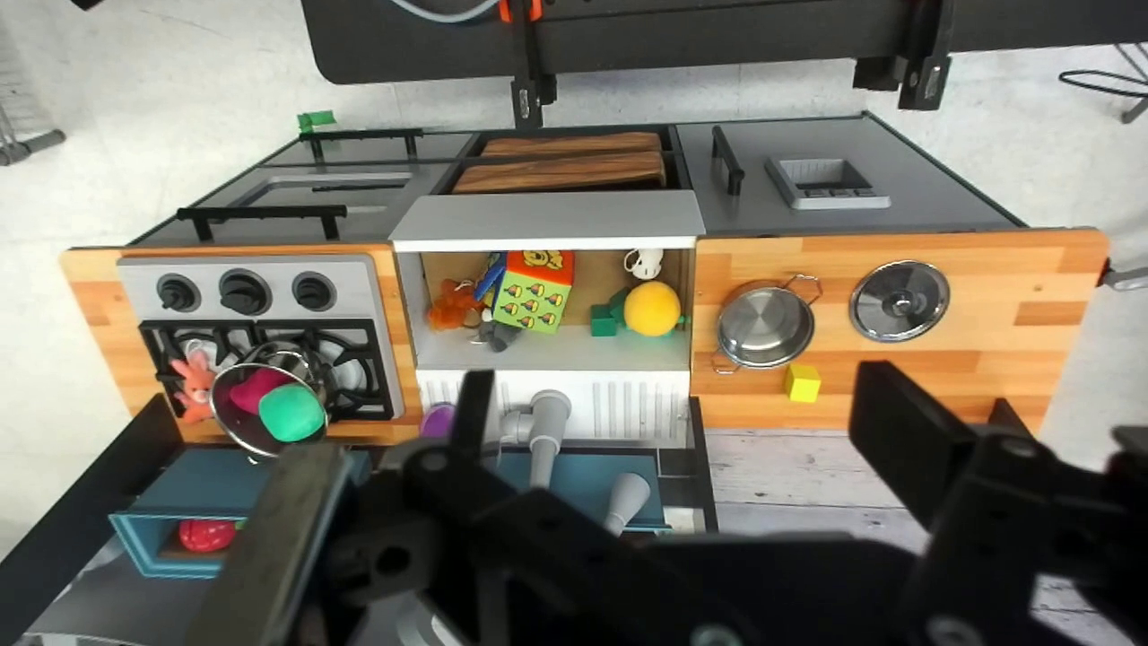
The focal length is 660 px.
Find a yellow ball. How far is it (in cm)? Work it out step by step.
Pixel: (651, 310)
Edge pixels: (627, 296), (677, 321)
Apparent size = √((677 - 627)² + (321 - 296)²) = 56 px
Real size ≈ 6.8 cm
Depth = focal length × real size / apparent size = 660 × 6.8 / 56 = 80.1 cm
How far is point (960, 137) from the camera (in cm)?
119.3
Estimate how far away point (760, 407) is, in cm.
80.9
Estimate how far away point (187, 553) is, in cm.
81.2
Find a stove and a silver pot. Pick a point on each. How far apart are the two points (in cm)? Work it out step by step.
Stove: pixel (217, 306), depth ≈ 77.7 cm
Silver pot: pixel (767, 315), depth ≈ 73.3 cm
Difference across the image ≈ 63.6 cm
Depth difference = 77.7 - 73.3 = 4.4 cm
Total distance = √(difference across the image² + depth difference²) = √(63.6² + 4.4²) = 63.8 cm
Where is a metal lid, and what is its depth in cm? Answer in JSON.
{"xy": [899, 303], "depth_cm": 72.7}
